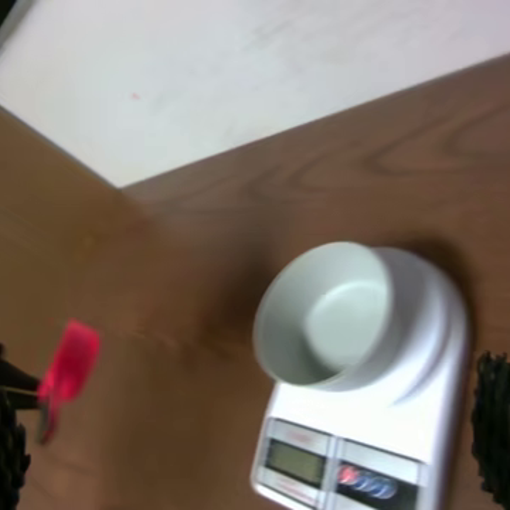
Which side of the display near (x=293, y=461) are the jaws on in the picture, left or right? left
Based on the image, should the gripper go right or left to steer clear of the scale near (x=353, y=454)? left
